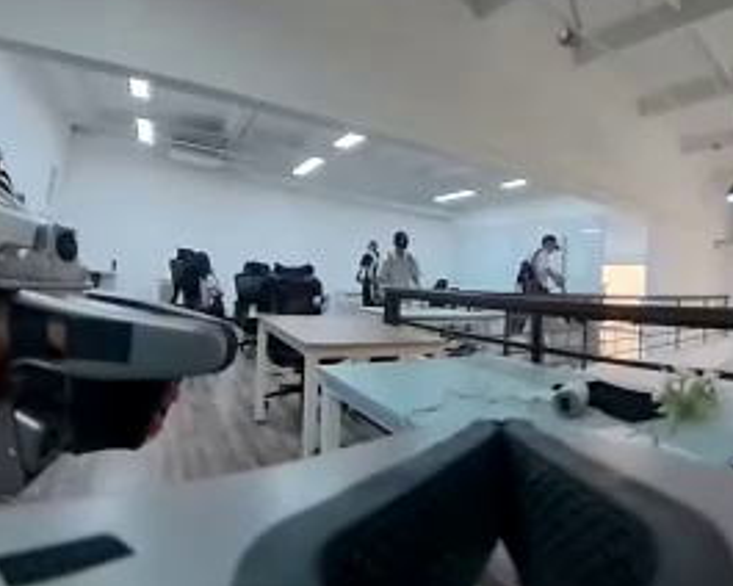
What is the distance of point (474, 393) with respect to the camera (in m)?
1.207

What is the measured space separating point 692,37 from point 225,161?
22.094 ft

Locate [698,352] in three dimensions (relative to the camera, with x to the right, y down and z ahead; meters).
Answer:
(5.109, 1.217, 5.321)

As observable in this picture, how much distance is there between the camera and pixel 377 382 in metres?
1.321

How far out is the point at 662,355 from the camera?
5091mm

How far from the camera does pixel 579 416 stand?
37.58 inches

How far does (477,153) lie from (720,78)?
3.341 meters

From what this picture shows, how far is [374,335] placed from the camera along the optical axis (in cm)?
245.2

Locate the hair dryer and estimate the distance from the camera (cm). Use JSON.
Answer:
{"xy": [571, 396], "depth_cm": 94.6}

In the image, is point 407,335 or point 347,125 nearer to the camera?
point 407,335

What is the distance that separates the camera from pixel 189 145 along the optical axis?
6442 millimetres

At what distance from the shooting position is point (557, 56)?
3.661m

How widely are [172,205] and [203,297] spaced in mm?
2051

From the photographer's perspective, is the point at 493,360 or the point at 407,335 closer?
the point at 493,360

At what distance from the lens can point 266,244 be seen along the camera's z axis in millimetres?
7062

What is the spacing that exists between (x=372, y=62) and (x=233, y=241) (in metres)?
4.605

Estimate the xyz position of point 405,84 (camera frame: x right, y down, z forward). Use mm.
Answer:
(237, -1640, 3065)

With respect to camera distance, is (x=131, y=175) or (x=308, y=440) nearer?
(x=308, y=440)
